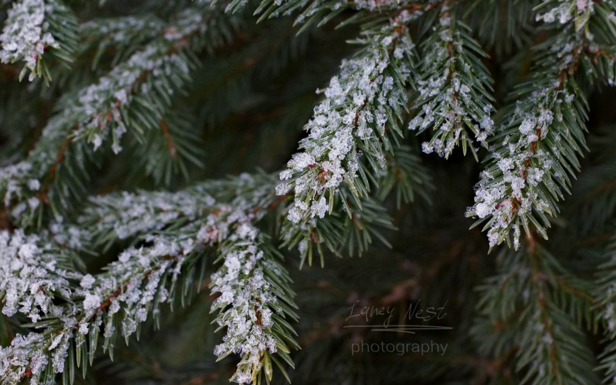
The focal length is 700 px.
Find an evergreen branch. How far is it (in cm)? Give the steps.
Pixel: (352, 124)
Edge pixels: (299, 222), (409, 15)
Size in the image = sqrt((409 - 299)**2 + (222 - 15)**2) = 234 px
Physical size ~ 9.0 cm
Distance = focal length * physical size / size in the image = 700 * 9.0 / 234 = 26.9 cm
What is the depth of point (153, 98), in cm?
34.6
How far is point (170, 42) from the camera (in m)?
0.36
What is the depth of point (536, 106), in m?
0.28
